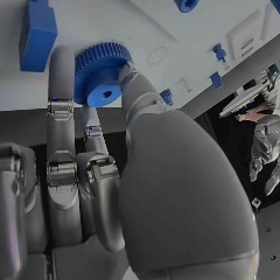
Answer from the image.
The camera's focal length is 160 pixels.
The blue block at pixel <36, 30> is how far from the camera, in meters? The blue block at pixel <36, 30> sits about 0.049 meters away.
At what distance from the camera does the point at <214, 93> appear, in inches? Depth: 18.2 inches.
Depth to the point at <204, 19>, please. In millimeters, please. Roughly 121 millimeters from the viewpoint.
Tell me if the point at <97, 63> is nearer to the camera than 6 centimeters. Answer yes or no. no
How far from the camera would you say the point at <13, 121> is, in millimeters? 132 millimeters, roughly.
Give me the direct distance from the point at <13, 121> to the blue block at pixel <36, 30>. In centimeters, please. About 12.5 centimeters, straight-line.
